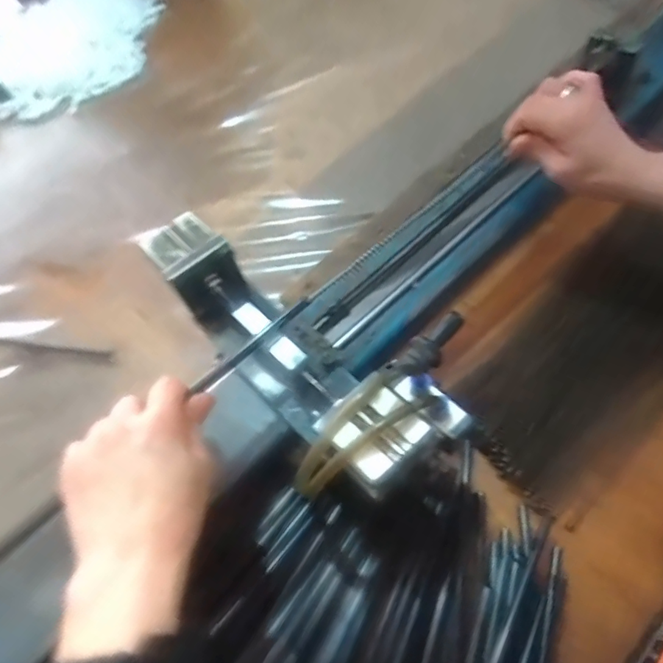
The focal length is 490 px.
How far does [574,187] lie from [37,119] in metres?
0.746

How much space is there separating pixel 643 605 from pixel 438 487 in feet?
0.596

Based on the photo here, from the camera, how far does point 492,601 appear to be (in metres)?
0.361

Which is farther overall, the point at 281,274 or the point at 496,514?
the point at 281,274

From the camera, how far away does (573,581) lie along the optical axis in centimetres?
37.1

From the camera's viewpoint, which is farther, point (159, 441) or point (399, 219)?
point (399, 219)

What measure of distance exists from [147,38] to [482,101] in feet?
2.437

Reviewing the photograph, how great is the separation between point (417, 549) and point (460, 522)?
44 millimetres

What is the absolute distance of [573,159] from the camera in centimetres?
39.5

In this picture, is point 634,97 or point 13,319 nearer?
point 634,97

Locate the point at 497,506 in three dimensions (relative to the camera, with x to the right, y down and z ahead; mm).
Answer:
(146, 154, 407)

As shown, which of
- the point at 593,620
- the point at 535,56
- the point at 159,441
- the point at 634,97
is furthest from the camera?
the point at 535,56

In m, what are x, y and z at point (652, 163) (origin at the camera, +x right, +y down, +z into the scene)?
(0.261, -0.135, 0.383)

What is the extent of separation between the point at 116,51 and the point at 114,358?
1.734 ft

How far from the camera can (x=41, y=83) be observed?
2.562 ft

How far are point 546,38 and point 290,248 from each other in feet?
2.251

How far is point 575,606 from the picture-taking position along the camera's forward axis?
1.185ft

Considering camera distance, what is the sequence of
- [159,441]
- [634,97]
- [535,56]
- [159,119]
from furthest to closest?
[535,56]
[159,119]
[634,97]
[159,441]

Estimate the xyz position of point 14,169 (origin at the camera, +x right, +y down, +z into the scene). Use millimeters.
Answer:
(-424, -216, 711)

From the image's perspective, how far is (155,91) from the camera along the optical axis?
75.9cm

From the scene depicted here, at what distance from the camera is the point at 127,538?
25.0cm

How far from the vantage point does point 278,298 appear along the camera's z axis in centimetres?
53.8

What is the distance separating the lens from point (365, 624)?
359 mm
